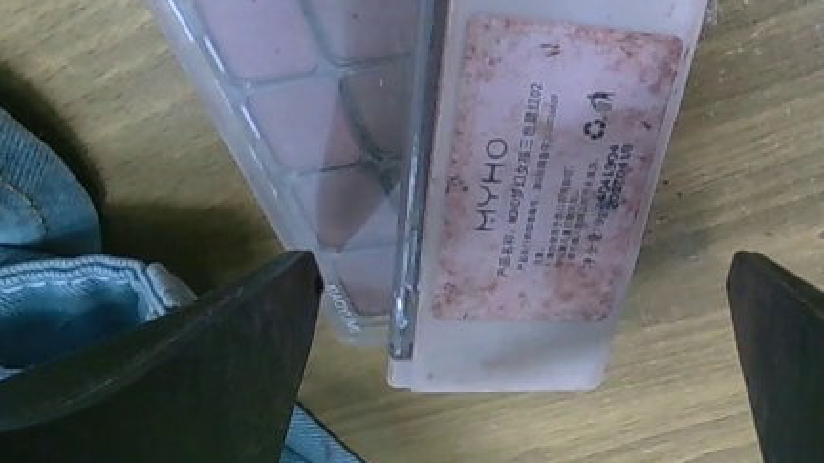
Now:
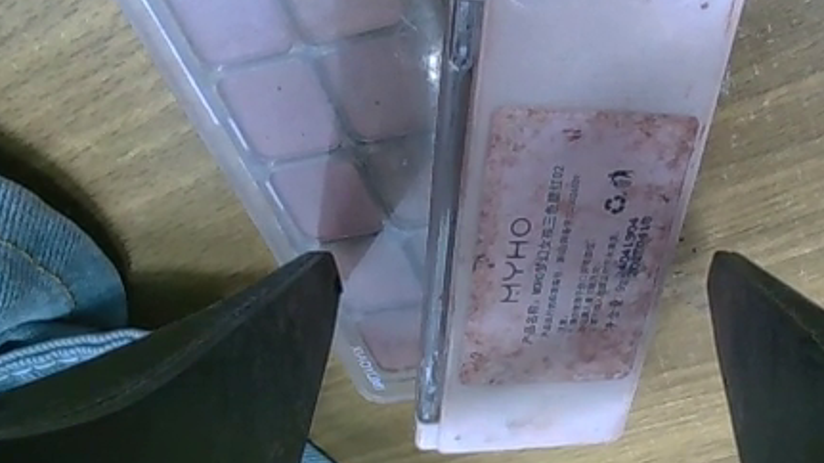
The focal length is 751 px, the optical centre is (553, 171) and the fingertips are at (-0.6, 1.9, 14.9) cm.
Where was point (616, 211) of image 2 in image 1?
[595, 136]
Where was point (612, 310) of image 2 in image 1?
[591, 245]
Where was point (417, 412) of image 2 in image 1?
[390, 349]
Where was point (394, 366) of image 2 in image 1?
[370, 309]
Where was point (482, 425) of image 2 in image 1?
[455, 363]
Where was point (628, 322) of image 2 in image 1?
[607, 259]
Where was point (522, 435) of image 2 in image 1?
[495, 375]
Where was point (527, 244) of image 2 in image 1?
[504, 168]
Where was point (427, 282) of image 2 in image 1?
[401, 211]
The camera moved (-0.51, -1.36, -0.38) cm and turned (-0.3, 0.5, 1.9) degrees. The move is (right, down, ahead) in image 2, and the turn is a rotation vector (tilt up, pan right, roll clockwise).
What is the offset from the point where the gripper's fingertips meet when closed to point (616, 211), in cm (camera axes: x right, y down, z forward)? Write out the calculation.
In image 1: (595, 136)
Lens distortion: small
With the camera's turn undone = (595, 136) rotated by (0.3, -0.5, -1.9) degrees = (587, 131)
Disparity in y = 131 - 211 = -80 px
Pixels from centre = 131 - 171 = -40 px
Depth = (focal length * move down - pixels from centre * move ahead) / disparity = (751 * (-1.36) - (-40) * (-0.38)) / (-80) = (-1021.36 - 15.2) / (-80) = -1036.56 / (-80) = 13.0 cm
Right of the camera = (x - centre x) * depth / focal length = (616 - 553) * 13.0 / 751 = 1.1 cm
Down from the camera = (y - centre y) * depth / focal length = (211 - 171) * 13.0 / 751 = 0.7 cm
Offset = (right, down, depth) - fingertips = (1.1, 0.7, 13.0) - (-0.6, 1.9, 14.9) = (1.7, -1.2, -1.9) cm
Between the fingers? no
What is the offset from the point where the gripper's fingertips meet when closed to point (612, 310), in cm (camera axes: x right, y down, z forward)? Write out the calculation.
In image 1: (591, 245)
Lens distortion: small
With the camera's turn undone = (591, 245) rotated by (0.3, -0.5, -1.9) degrees = (587, 240)
Disparity in y = 240 - 310 = -70 px
Pixels from centre = 240 - 171 = 69 px
Depth = (focal length * move down - pixels from centre * move ahead) / disparity = (751 * (-1.36) - 69 * (-0.38)) / (-70) = (-1021.36 - (-26.22)) / (-70) = -995.14 / (-70) = 14.2 cm
Right of the camera = (x - centre x) * depth / focal length = (612 - 553) * 14.2 / 751 = 1.1 cm
Down from the camera = (y - centre y) * depth / focal length = (310 - 171) * 14.2 / 751 = 2.6 cm
Offset = (right, down, depth) - fingertips = (1.1, 2.6, 14.2) - (-0.6, 1.9, 14.9) = (1.7, 0.7, -0.7) cm
Between the fingers? yes
